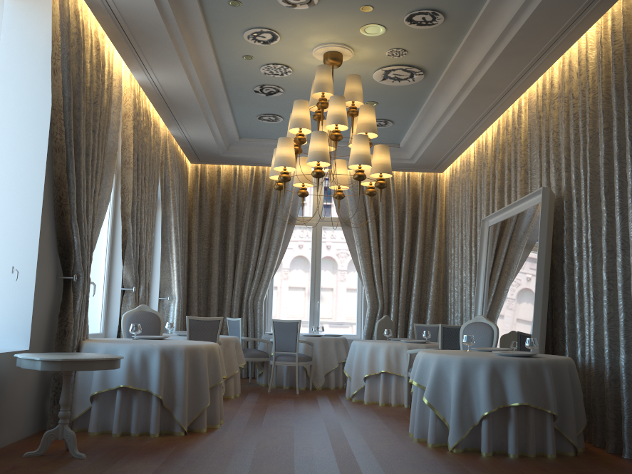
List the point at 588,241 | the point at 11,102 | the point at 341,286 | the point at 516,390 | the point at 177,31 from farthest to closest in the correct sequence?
the point at 341,286 > the point at 177,31 > the point at 588,241 > the point at 11,102 > the point at 516,390

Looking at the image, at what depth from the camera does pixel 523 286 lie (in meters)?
7.36

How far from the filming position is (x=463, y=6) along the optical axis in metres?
6.43

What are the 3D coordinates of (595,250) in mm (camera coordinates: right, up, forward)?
(2762, -134, 6277)

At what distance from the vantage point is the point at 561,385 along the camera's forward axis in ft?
18.6

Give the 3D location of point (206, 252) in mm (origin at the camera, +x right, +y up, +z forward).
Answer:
(-2127, -306, 12306)

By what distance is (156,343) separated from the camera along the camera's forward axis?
237 inches

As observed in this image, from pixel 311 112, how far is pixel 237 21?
3108 mm

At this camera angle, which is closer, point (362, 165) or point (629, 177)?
point (629, 177)

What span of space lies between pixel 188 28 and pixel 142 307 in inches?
131

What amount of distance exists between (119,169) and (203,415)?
402 centimetres

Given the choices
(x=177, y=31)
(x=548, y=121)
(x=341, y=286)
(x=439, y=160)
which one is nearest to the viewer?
(x=177, y=31)

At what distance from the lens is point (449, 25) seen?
6.85 meters

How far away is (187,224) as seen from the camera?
1190cm

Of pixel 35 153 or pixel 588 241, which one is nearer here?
pixel 35 153

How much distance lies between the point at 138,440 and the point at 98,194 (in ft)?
9.08

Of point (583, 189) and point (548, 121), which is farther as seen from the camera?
point (548, 121)

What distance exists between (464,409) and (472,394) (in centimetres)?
15

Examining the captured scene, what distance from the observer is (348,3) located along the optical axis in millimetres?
6435

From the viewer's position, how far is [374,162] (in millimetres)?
7220

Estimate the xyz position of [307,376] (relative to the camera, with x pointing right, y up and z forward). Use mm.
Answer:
(-141, -2284, 10352)

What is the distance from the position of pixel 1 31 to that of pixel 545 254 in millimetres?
5896

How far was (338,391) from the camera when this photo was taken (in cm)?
1002
